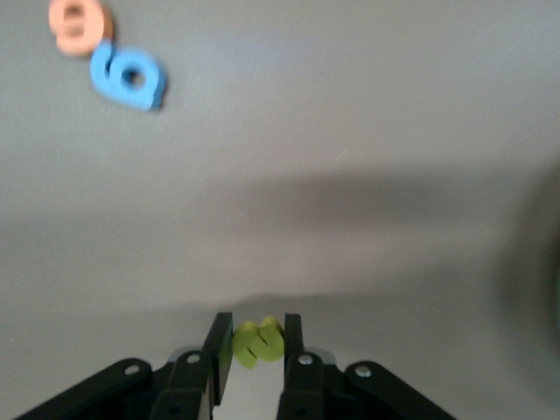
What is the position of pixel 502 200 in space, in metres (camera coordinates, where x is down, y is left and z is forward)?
(-0.006, -0.114, 0.174)

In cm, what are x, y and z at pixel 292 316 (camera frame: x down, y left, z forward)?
(4.7, -0.5, 15.3)

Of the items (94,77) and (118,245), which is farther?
(118,245)

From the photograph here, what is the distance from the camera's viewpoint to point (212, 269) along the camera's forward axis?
187 millimetres

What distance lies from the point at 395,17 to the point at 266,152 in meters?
0.089

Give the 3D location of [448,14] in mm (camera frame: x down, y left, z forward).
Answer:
(-93, -78, 158)

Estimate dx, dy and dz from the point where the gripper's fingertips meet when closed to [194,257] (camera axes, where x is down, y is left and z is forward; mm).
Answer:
(-34, 37, 22)

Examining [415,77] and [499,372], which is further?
[499,372]

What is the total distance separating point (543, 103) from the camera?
165 millimetres

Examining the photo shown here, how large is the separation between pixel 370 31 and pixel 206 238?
13.3 centimetres

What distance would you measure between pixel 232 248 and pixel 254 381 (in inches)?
3.28

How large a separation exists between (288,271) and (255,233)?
0.092ft

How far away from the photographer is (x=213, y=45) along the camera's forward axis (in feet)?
0.537

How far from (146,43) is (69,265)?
12.7cm

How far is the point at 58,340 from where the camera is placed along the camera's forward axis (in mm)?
199

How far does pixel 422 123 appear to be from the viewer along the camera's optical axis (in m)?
0.168

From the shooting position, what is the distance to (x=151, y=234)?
0.603 ft

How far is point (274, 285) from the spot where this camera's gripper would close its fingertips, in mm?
31

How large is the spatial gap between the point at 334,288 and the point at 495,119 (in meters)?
0.119

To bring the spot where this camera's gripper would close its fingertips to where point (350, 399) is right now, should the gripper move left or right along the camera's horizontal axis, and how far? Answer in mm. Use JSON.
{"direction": "right", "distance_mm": 32}

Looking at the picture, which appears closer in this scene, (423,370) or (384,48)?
(384,48)

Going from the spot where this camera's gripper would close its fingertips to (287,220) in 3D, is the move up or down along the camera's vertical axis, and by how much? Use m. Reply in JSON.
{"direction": "up", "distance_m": 0.055}

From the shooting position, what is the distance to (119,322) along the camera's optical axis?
19.5 centimetres

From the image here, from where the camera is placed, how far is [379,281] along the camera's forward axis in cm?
18.6

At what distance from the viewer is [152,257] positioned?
0.612 ft
